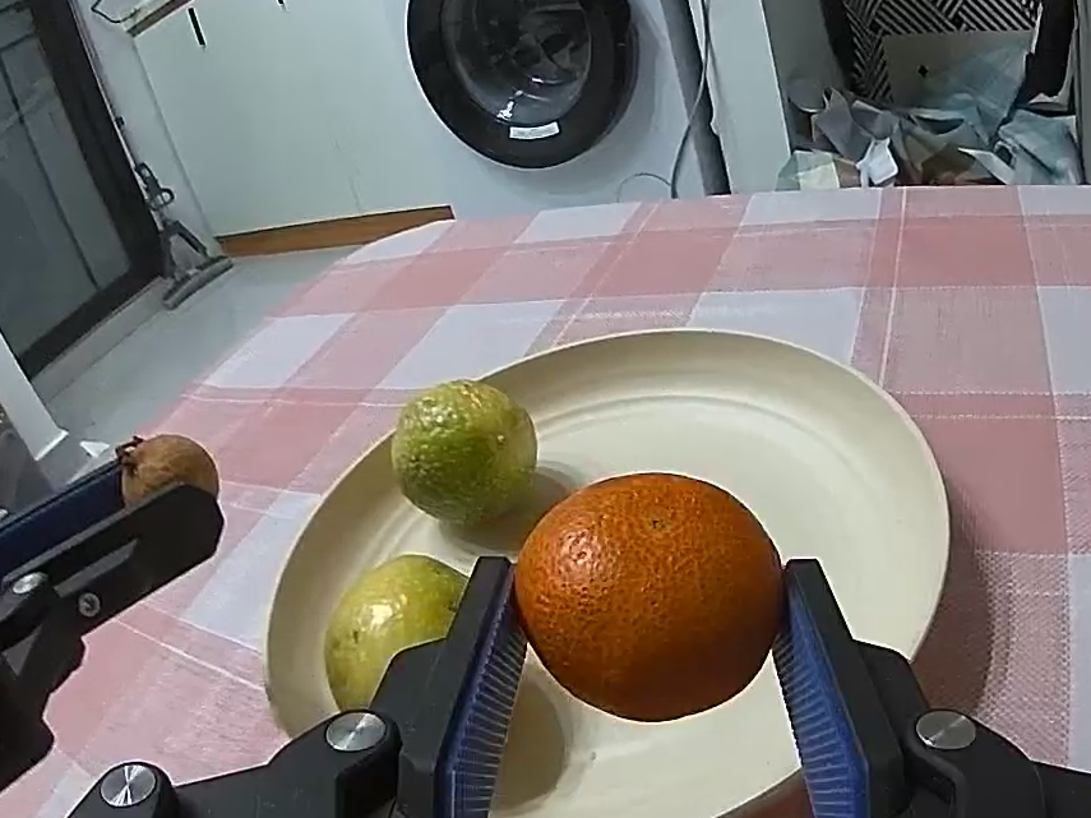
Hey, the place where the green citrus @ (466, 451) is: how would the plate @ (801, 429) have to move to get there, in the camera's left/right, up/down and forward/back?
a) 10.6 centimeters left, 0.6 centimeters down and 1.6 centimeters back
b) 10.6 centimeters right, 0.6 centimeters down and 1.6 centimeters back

a

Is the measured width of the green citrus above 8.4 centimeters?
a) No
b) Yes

a

